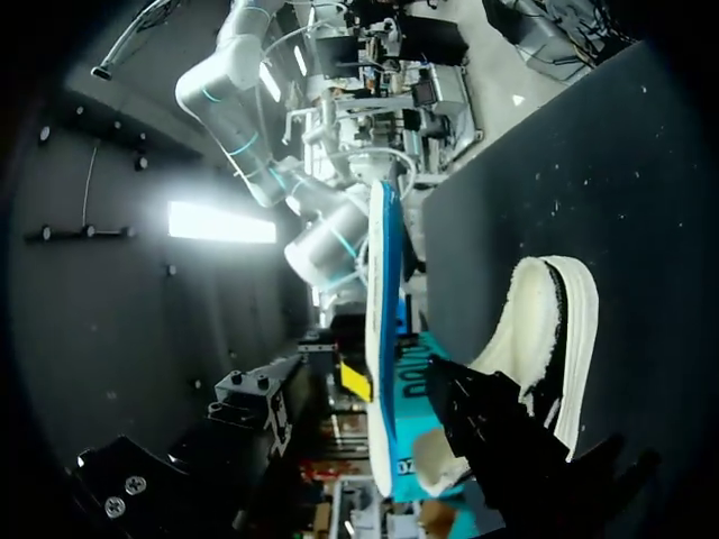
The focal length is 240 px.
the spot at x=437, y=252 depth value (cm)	58.5
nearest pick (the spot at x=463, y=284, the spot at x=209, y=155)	spot at x=463, y=284
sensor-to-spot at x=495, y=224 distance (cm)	28.1
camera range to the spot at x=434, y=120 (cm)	182.8
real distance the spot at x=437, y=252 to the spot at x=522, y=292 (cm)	43.1
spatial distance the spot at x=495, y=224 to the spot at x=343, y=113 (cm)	209.0
